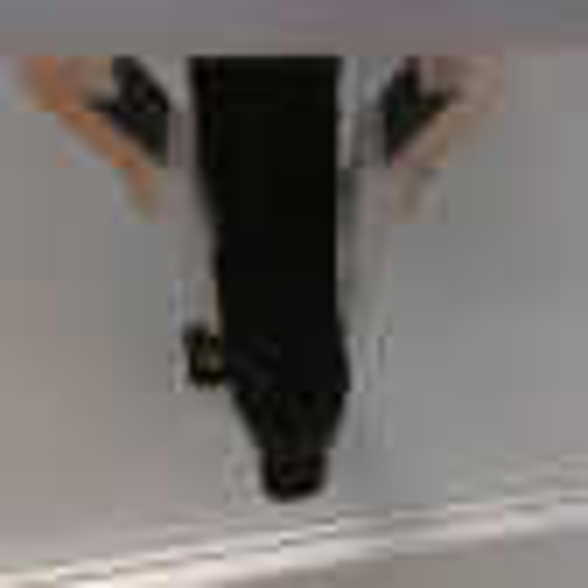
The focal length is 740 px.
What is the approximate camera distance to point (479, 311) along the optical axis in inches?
11.43

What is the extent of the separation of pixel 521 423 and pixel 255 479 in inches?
4.52

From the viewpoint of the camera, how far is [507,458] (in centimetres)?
31.9

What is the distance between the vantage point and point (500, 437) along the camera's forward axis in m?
0.31

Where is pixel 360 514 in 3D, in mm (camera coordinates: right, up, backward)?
(24, -90, -303)

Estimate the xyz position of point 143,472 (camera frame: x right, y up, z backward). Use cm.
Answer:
(-6.1, -6.9, -28.6)

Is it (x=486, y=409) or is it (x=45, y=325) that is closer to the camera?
(x=45, y=325)

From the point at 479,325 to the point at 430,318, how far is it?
0.02m

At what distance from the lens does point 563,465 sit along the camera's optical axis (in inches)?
12.81

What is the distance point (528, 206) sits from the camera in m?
0.28

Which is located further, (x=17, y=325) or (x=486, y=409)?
(x=486, y=409)

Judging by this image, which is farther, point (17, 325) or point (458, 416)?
point (458, 416)

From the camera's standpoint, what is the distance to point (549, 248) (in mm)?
288

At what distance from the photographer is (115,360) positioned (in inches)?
10.47

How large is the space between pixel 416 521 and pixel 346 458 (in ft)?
0.13

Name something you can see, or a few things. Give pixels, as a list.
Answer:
- small black handle [283,283]

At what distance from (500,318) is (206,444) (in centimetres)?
12.6

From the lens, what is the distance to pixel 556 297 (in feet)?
0.97
